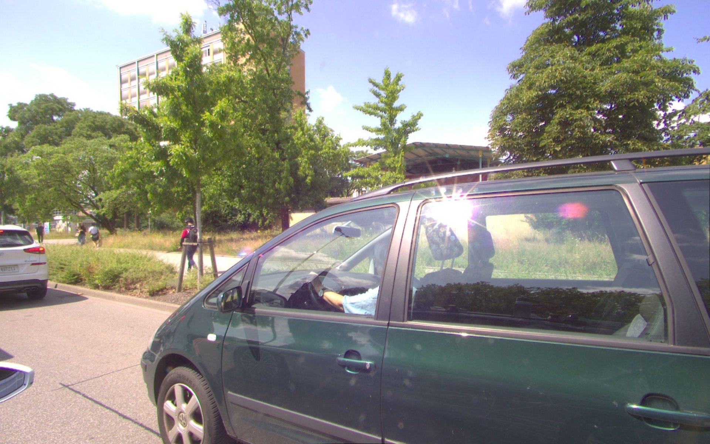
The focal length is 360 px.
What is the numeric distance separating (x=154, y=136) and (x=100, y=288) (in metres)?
4.25

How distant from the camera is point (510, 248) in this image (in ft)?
4.58

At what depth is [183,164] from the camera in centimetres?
720

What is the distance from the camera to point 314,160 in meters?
19.9

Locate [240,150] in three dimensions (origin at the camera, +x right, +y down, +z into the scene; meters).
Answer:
(-2.63, -1.72, 8.33)

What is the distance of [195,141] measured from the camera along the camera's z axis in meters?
8.00

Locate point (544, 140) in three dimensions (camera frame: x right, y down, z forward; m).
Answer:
(6.93, -3.10, 13.32)

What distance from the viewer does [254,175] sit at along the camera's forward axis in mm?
18956

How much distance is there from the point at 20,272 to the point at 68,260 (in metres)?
2.93

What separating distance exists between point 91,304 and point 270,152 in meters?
4.97

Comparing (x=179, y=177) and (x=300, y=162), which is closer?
(x=179, y=177)

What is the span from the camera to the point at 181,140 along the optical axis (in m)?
7.66

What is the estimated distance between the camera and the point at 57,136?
49.5m

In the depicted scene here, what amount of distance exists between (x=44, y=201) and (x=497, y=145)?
29.5 metres

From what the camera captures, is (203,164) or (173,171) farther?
(203,164)

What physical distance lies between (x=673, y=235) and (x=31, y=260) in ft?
33.4

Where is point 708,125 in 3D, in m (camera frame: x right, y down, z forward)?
(15.45, -4.34, 15.88)

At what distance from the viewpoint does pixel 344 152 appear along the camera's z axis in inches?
696

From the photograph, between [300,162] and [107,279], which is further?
[300,162]

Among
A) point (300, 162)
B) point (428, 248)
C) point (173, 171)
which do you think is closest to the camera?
point (428, 248)

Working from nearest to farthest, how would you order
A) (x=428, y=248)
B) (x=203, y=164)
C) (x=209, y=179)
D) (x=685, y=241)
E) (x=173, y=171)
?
(x=685, y=241)
(x=428, y=248)
(x=173, y=171)
(x=203, y=164)
(x=209, y=179)

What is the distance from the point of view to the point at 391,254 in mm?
1970

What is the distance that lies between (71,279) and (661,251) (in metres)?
12.5
